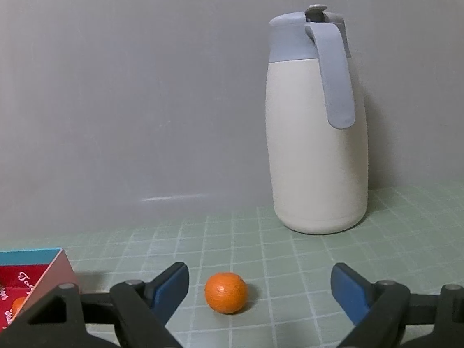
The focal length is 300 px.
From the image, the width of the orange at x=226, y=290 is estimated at 0.04 meters.
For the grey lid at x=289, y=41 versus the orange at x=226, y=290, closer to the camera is the orange.
